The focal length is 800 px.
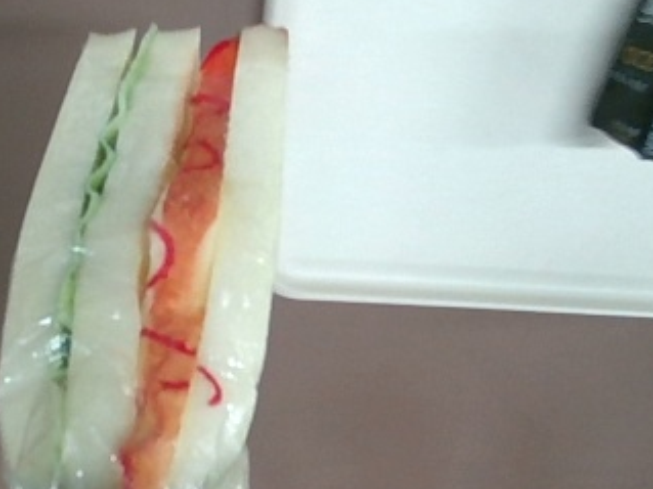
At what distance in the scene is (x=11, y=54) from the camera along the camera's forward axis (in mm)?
365

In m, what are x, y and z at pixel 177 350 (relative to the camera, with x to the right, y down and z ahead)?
(-0.025, 0.018, 0.134)

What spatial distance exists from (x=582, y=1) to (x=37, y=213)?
1.067 ft

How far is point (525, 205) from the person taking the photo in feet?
1.441

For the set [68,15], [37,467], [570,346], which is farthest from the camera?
[570,346]

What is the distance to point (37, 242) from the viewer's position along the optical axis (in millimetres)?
144

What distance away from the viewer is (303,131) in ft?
1.319

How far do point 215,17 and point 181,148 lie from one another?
227 millimetres

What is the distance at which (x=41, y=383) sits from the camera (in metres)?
0.128

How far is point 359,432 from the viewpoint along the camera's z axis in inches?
19.30

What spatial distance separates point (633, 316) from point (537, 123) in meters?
0.136

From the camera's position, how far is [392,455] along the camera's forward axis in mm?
501

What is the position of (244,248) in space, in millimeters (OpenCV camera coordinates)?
(-16, 1, 149)

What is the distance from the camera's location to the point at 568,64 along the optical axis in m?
0.408

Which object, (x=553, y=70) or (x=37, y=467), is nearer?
(x=37, y=467)

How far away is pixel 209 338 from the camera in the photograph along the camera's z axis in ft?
0.451

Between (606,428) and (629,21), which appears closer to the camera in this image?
(629,21)

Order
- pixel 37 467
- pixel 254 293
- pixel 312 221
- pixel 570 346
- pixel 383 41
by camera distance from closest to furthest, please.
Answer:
pixel 37 467 < pixel 254 293 < pixel 383 41 < pixel 312 221 < pixel 570 346

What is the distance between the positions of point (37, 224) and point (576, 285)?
373mm

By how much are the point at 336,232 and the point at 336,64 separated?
9.1 cm

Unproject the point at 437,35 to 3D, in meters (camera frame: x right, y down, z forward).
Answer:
(0.053, -0.102, 0.391)

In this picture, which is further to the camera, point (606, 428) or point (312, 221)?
point (606, 428)

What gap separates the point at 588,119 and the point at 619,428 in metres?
0.203
